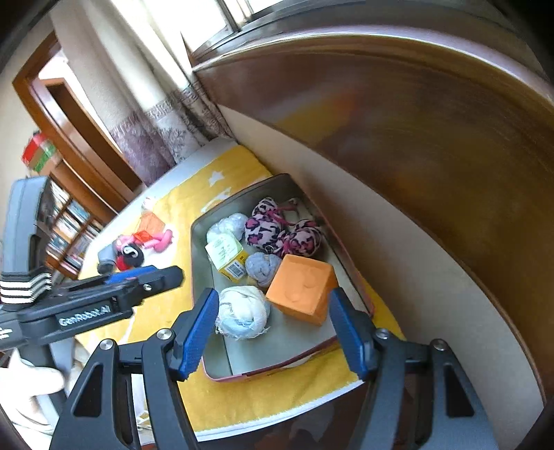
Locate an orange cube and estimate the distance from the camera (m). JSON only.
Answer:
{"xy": [301, 291], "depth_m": 0.196}

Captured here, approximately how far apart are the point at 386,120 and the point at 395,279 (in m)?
0.171

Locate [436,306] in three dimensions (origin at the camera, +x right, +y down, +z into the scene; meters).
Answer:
(0.148, 0.063, 0.142)

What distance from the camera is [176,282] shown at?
0.518 ft

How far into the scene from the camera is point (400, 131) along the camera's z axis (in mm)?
86

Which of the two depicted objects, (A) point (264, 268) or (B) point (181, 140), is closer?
(A) point (264, 268)

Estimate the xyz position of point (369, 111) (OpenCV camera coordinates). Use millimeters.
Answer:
(55, -70, 95)

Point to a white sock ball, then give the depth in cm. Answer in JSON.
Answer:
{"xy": [242, 312], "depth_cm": 21.1}

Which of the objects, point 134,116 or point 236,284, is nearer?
point 236,284

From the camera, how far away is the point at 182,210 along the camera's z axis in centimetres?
46.6

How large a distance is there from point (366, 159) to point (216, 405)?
0.302 m

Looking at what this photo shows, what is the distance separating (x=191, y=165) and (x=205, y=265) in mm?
433

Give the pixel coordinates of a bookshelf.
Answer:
[69, 225]

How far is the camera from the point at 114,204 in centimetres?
143.4

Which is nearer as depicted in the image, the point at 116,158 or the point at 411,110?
the point at 411,110

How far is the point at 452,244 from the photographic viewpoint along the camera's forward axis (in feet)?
0.308

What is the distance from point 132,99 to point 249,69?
58.5cm

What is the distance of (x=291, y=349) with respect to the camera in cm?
21.2

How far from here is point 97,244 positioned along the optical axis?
0.622m

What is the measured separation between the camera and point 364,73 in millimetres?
77

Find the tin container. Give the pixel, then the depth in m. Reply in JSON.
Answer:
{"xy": [199, 277], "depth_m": 0.268}
